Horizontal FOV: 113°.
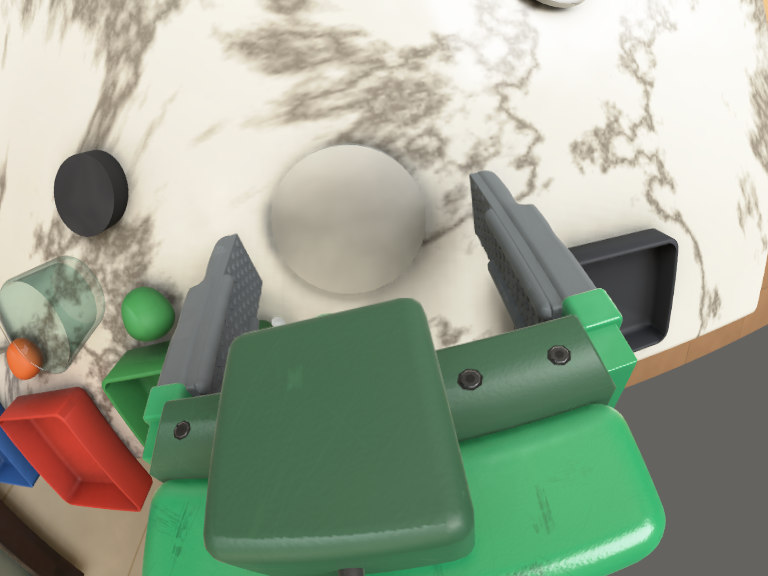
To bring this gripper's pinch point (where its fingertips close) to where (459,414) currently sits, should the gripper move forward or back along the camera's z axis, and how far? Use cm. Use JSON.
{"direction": "back", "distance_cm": 9.2}

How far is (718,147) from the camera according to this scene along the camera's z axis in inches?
6.53

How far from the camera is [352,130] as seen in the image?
16.3 centimetres

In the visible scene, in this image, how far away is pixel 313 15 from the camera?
0.139 m

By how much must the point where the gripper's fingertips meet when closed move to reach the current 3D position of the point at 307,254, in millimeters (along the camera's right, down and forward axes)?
(-25, 8, 21)

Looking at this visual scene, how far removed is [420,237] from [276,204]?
67mm

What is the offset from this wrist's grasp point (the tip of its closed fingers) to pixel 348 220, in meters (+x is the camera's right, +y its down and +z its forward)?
(-0.005, -0.006, 0.015)

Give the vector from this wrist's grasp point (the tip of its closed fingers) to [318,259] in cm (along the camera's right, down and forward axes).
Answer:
(-2.0, 1.0, 2.2)

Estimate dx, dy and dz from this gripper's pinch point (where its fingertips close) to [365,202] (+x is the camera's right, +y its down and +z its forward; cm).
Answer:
(0.2, -1.4, 1.2)

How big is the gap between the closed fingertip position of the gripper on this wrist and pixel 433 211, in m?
0.044

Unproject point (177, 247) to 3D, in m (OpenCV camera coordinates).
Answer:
(-0.107, -0.021, 0.182)

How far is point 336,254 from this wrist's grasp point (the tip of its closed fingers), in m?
0.026

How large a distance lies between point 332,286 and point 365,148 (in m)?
0.066

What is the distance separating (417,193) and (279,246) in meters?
0.067

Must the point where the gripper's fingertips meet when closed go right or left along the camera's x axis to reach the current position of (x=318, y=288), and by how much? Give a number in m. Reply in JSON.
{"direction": "left", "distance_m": 0.023}

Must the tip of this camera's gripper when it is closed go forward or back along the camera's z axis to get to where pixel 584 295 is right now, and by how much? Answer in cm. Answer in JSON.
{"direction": "back", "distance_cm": 7.0}

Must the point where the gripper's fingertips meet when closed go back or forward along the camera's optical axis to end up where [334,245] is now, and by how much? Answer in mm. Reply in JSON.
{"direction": "forward", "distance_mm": 20}

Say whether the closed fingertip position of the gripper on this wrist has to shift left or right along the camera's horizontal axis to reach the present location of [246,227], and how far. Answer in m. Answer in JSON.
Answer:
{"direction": "left", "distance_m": 0.056}

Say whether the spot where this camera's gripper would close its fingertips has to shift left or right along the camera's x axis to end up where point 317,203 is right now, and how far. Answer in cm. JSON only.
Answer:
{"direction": "left", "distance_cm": 1.9}

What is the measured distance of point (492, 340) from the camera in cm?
7.4
